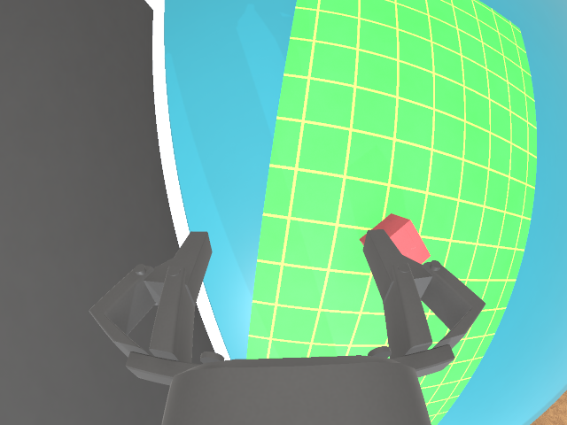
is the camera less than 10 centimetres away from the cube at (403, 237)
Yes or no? no
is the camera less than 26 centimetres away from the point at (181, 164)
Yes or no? yes
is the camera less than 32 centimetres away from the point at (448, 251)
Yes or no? yes
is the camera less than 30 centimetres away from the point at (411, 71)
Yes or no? yes
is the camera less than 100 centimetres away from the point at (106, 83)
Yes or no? yes
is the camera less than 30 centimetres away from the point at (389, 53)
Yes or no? yes
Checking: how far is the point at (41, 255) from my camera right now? approximately 26.4 centimetres
